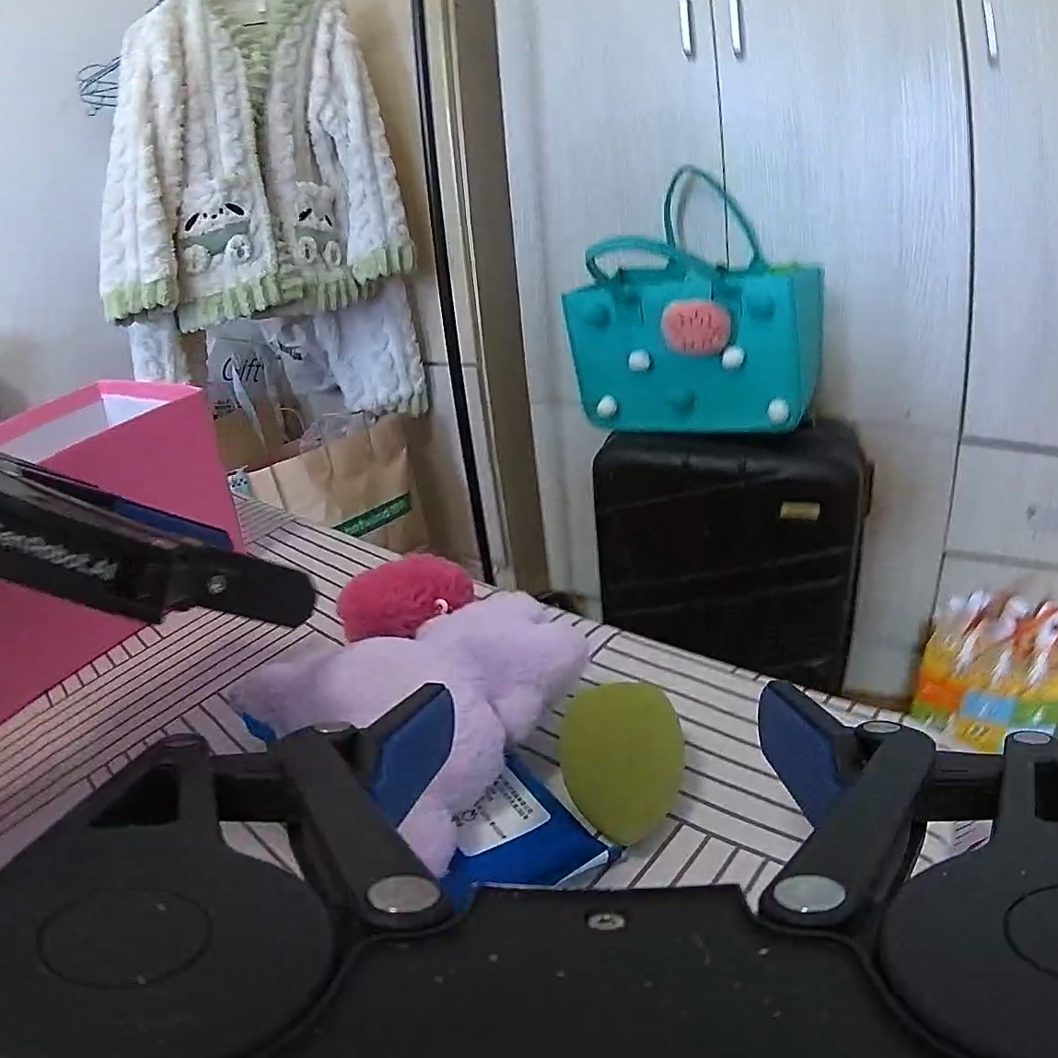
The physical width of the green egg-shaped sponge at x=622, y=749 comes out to 1.4 inches.
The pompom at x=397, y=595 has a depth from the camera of 10.6 inches.
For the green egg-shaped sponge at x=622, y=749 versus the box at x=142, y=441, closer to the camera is the green egg-shaped sponge.
